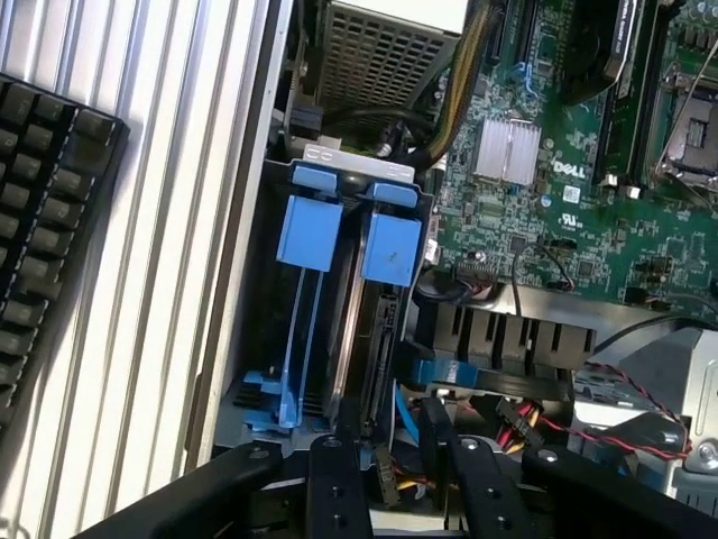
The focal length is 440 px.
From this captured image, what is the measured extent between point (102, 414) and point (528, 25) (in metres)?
0.424

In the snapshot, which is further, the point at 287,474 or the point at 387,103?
the point at 387,103

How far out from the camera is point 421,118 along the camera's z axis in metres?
0.237

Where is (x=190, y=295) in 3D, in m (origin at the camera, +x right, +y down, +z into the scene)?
(-0.122, 0.015, 0.320)

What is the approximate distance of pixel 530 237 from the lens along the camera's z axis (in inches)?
12.98

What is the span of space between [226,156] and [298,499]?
10.83 inches

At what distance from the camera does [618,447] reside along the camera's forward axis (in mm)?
212

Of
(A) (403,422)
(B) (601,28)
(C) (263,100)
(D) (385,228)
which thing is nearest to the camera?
(C) (263,100)

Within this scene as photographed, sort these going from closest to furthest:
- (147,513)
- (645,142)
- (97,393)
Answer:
(147,513), (97,393), (645,142)

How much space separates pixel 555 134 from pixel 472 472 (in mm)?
307

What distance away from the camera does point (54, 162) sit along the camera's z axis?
271 mm

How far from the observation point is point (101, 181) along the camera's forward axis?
0.946 ft

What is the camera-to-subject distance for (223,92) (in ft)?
1.045

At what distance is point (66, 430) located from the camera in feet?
1.021

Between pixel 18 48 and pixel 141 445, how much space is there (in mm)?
288

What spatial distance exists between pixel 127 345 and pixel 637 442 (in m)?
0.319

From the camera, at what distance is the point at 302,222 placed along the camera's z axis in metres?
0.171

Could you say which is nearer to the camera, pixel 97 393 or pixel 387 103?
pixel 387 103

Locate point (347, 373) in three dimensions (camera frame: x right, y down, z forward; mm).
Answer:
(-5, 41, 184)

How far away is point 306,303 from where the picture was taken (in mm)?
206

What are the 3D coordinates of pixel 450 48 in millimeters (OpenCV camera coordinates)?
(38, -92, 179)

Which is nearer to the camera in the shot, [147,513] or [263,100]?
[147,513]

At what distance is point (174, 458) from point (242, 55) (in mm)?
301
